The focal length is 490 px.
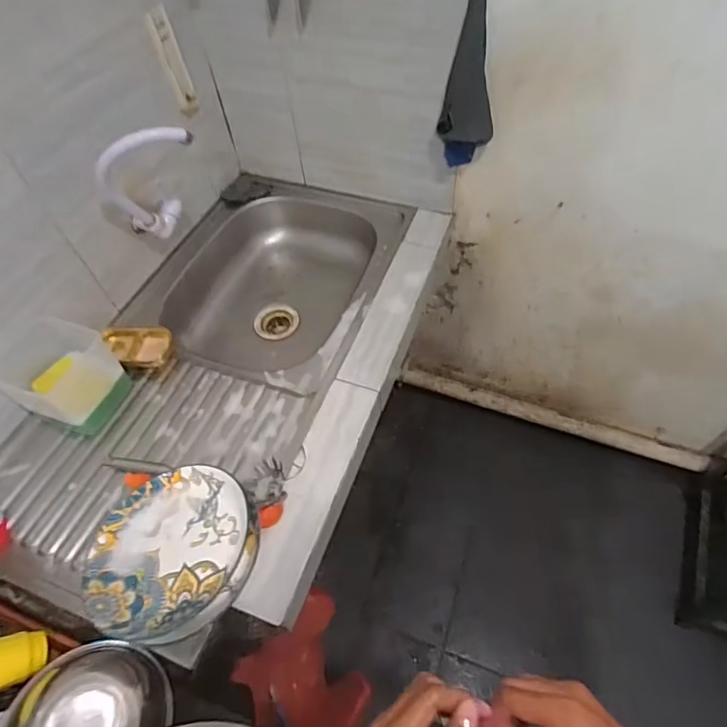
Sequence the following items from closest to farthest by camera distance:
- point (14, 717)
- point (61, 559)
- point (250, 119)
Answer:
point (14, 717)
point (61, 559)
point (250, 119)

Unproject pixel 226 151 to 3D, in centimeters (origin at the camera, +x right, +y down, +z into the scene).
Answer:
(-34.0, -53.0, 119.4)

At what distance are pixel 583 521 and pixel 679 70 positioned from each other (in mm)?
1169

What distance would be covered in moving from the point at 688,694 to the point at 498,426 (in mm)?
810

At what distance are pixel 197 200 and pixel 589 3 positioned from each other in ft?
2.943

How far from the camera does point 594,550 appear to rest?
4.568 ft

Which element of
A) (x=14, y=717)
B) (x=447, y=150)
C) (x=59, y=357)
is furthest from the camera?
(x=447, y=150)

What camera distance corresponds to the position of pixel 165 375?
0.944 m

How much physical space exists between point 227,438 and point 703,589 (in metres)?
1.307

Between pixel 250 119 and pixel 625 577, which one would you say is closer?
pixel 250 119

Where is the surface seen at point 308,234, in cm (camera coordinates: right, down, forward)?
(-14.1, -33.4, 124.3)

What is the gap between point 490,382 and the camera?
1.597 meters

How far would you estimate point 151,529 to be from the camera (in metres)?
0.724

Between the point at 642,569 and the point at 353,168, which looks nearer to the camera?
the point at 353,168

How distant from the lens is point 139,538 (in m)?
0.717

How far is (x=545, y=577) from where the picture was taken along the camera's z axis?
1.402 meters

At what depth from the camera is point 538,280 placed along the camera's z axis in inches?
47.60

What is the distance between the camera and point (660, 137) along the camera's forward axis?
85.0cm

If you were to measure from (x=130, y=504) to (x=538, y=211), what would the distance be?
3.148 ft

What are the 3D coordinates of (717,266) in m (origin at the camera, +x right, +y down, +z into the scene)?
(0.753, -0.207, 0.989)

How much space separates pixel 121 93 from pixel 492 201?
78.6 centimetres

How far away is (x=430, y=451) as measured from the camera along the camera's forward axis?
163.8cm

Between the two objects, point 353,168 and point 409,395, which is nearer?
point 353,168
